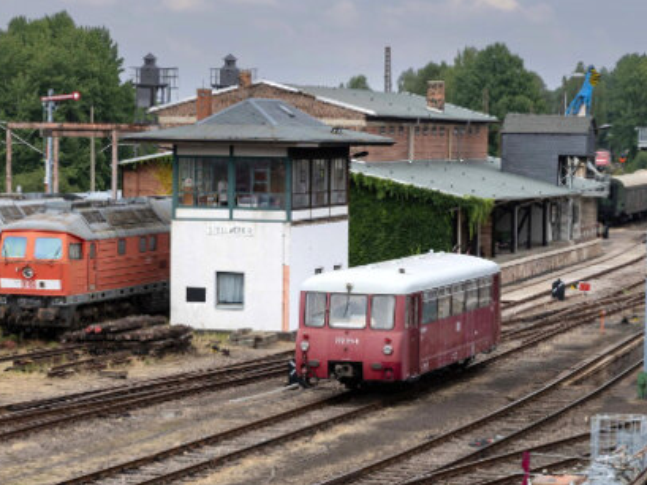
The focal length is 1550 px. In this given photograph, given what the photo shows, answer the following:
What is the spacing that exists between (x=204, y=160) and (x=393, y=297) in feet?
40.9

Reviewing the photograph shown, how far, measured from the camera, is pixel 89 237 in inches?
1719

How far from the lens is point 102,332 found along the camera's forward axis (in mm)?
42678

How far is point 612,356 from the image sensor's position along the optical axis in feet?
140

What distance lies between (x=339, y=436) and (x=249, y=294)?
13.3m

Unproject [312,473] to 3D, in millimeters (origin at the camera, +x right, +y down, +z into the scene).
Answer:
(-204, 4252, 28410)

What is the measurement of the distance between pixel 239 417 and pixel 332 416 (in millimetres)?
2073

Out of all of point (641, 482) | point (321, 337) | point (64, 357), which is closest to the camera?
point (641, 482)

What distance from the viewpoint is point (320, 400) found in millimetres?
35701

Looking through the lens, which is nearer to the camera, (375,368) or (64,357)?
(375,368)

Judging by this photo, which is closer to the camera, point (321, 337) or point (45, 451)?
point (45, 451)

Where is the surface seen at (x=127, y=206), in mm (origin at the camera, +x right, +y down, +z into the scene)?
(-5921, -1092, 46966)

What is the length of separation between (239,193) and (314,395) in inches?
381

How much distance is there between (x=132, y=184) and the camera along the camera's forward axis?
68.9m

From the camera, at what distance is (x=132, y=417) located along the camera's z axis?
1313 inches

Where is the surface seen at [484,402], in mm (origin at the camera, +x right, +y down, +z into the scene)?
(3801, 3762, 36415)

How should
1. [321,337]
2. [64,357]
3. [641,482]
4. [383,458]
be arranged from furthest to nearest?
[64,357] > [321,337] > [383,458] > [641,482]

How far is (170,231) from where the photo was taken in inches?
1897

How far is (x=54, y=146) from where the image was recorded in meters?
64.7

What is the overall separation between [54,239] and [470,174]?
3767 centimetres

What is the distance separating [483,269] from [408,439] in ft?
28.2

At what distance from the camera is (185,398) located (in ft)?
118
